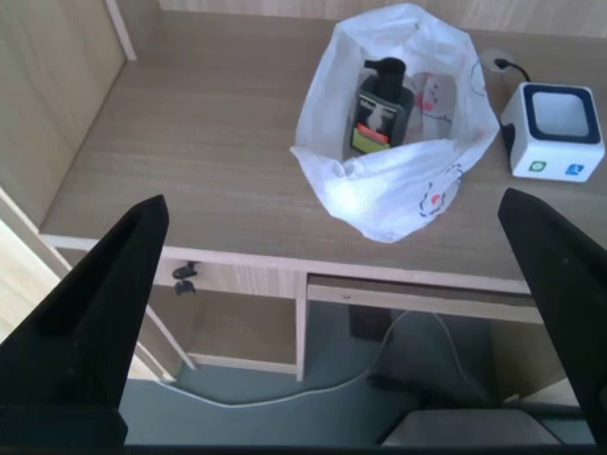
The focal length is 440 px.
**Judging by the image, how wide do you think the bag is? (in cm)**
22.3 centimetres.

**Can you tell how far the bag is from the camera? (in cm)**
43.8 centimetres.

